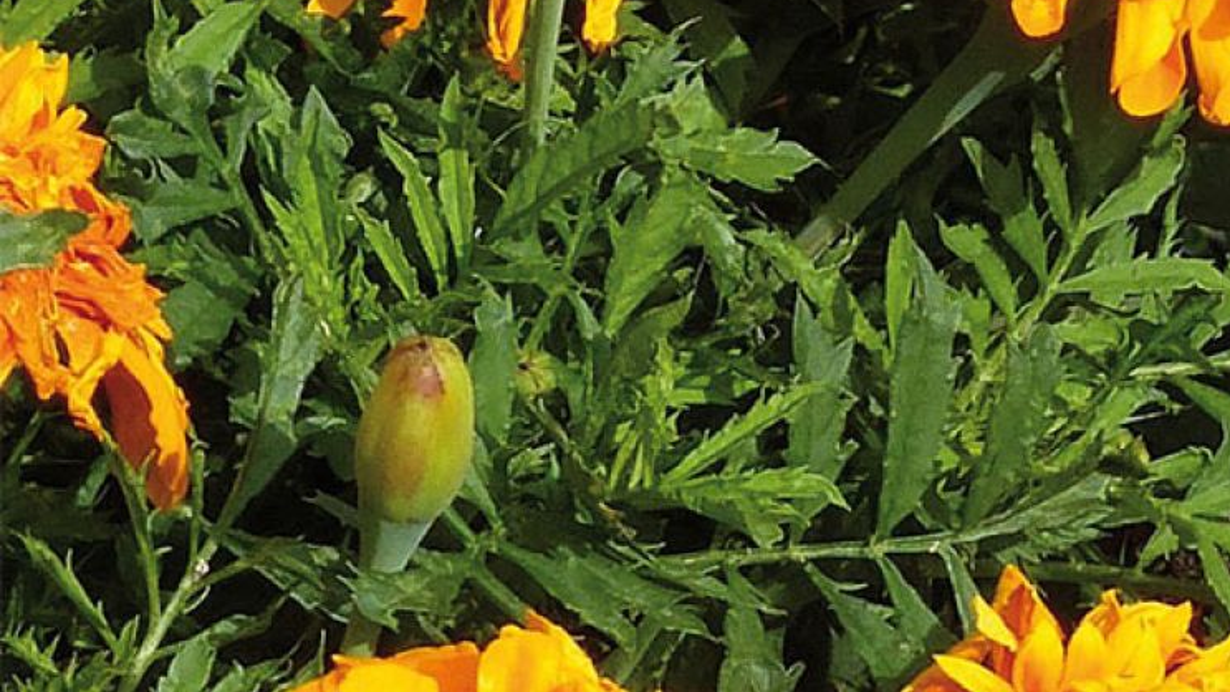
> Could you tell me the width of the pointed leaflet at column 917, row 398? No need to be exact.
For the pointed leaflet at column 917, row 398, the width is 6 millimeters.
> Could you tell me the width of the bud on stem at column 408, row 459? No need to be exact.
For the bud on stem at column 408, row 459, the width is 10 millimeters.
> Give me the range from the camera to the bud on stem at column 408, row 459. No need to be exact.
The z-distance from the camera to the bud on stem at column 408, row 459 is 298 millimeters.
> How far into the scene is the pointed leaflet at column 917, row 398, counting from the camera? No need to be exact.
Relative to the camera, the pointed leaflet at column 917, row 398 sits at a depth of 347 millimeters.
> Estimate the physical length of the pointed leaflet at column 917, row 398 from the picture. No need to be exact.
The estimated length of the pointed leaflet at column 917, row 398 is 25 millimeters.
> Distance from the bud on stem at column 408, row 459 to the pointed leaflet at column 917, row 398? No need to be exact.
Measured in 3D, the distance from the pointed leaflet at column 917, row 398 to the bud on stem at column 408, row 459 is 67 millimeters.
